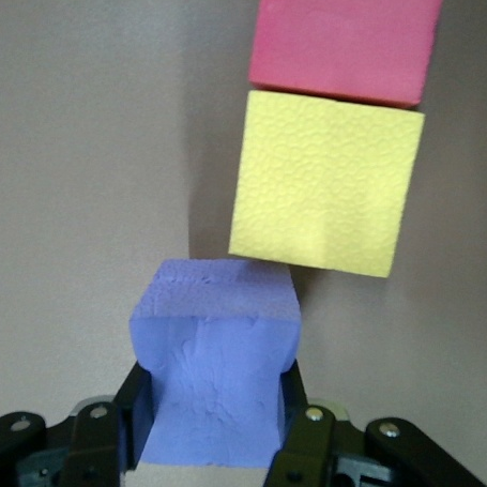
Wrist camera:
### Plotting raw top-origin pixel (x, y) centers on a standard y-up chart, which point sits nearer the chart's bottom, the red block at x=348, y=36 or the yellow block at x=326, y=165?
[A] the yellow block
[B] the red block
B

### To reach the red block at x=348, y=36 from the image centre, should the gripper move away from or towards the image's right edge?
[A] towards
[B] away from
A

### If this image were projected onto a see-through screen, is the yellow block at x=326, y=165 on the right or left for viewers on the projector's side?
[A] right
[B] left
A

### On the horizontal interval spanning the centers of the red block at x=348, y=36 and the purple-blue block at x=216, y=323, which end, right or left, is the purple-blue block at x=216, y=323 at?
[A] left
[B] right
A

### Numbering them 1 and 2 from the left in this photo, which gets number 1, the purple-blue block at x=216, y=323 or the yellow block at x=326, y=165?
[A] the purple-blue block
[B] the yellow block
A

